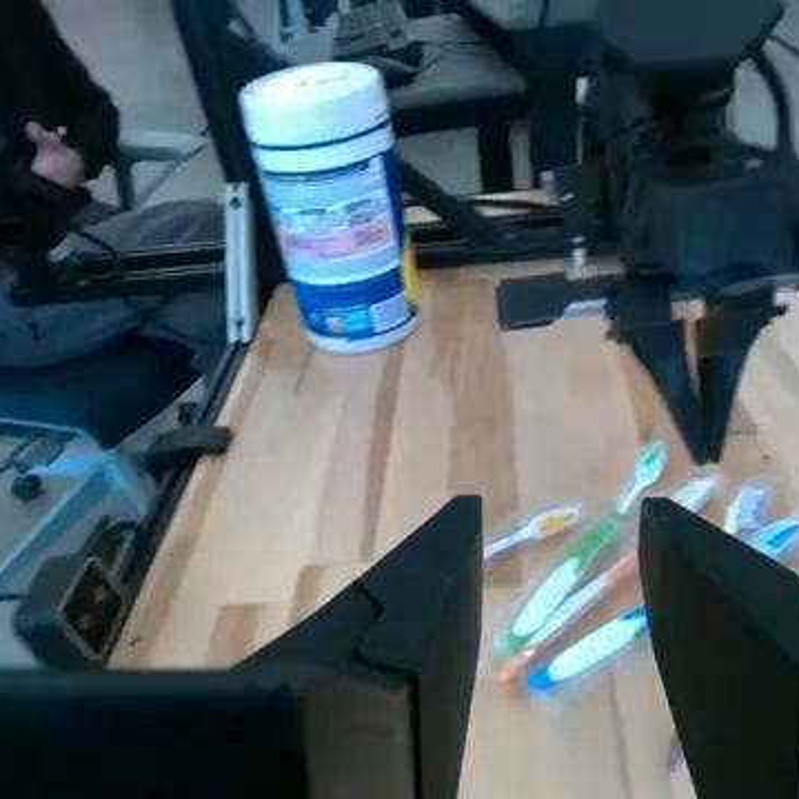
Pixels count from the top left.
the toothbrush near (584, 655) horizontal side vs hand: right
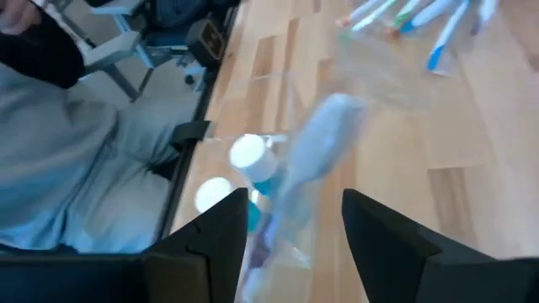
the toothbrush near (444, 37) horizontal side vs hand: right
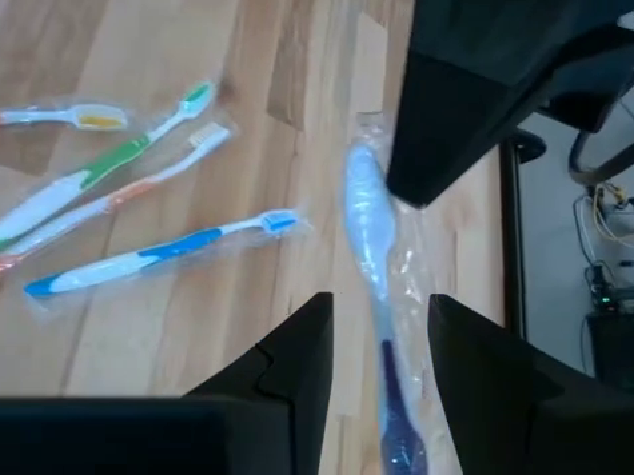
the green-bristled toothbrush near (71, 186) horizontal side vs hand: left
